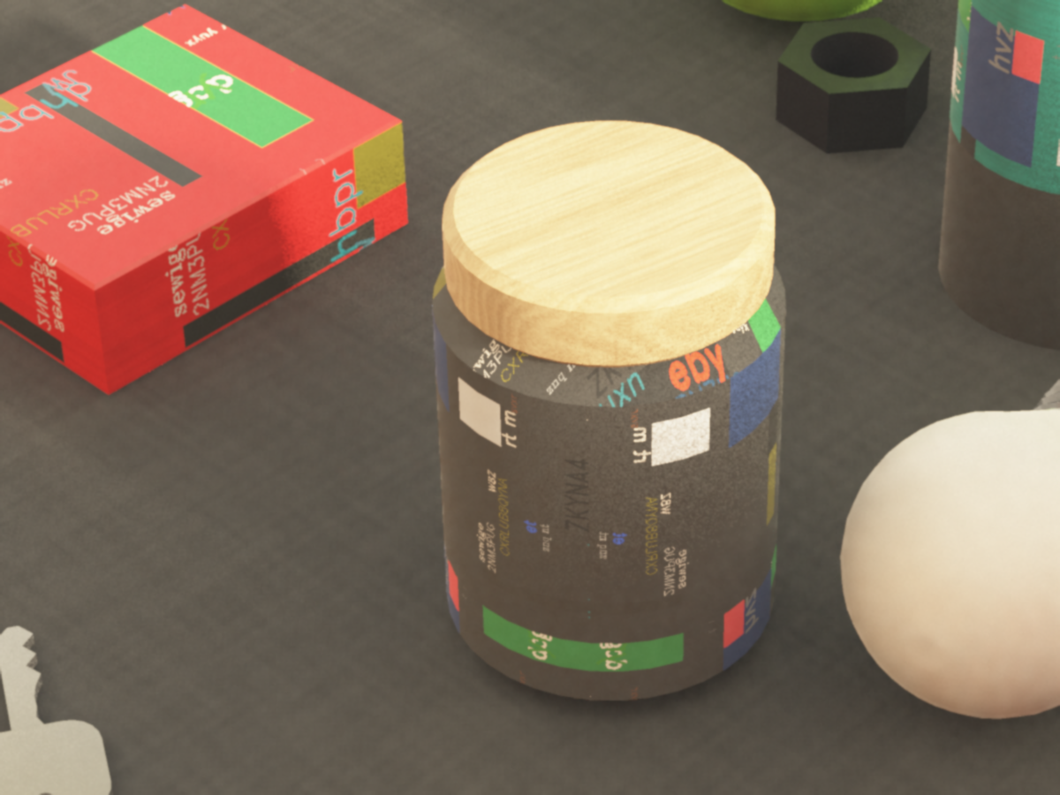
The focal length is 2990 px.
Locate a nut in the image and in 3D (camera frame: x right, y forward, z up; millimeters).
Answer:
(852, 85), at (76, 700, 73)

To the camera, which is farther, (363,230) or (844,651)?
(363,230)

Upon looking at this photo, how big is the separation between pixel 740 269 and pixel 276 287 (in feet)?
0.587

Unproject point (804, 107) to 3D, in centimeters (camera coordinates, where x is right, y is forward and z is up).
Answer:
(6.5, 70.8, 6.9)

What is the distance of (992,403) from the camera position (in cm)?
63.2

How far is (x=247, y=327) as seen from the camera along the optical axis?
65.9cm

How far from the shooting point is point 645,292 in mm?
504

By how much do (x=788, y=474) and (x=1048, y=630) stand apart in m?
0.102

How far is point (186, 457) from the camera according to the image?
0.624 m

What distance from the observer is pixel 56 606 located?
1.928ft

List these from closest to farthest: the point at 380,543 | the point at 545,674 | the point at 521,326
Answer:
1. the point at 521,326
2. the point at 545,674
3. the point at 380,543

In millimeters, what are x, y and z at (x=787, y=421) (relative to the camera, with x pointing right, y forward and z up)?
(54, 629, -5)

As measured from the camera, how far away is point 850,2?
2.403ft

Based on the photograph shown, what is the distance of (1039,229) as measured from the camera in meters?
0.630

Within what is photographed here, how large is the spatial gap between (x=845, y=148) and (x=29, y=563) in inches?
8.89

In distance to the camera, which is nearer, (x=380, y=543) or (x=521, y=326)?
(x=521, y=326)

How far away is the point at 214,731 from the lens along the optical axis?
0.559 m

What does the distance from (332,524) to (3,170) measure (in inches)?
4.69
